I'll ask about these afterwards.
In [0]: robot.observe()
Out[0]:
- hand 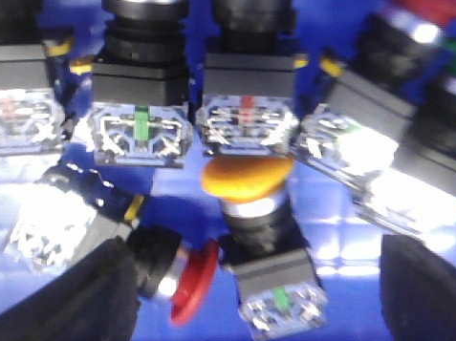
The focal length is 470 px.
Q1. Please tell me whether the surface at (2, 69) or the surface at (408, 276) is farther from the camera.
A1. surface at (2, 69)

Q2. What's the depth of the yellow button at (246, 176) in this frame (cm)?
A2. 16.8

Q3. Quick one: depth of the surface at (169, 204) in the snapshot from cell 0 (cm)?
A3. 20.8

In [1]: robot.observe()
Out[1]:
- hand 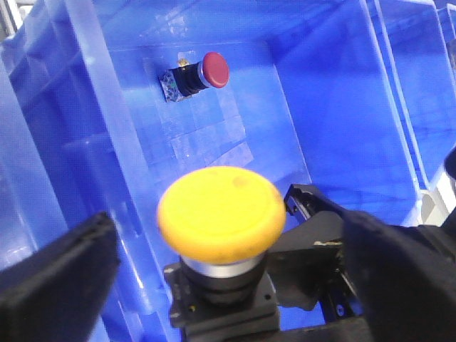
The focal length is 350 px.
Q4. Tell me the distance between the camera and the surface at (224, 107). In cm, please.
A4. 45.9

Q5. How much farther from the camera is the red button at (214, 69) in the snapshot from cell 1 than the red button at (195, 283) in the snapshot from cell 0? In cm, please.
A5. 17.2

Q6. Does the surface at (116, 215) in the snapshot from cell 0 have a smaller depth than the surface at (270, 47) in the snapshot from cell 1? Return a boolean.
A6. True

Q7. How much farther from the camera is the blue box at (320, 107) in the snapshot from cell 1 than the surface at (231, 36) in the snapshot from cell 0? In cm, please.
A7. 40.2

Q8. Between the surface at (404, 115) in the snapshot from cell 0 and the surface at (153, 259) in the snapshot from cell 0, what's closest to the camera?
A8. surface at (404, 115) in the snapshot from cell 0

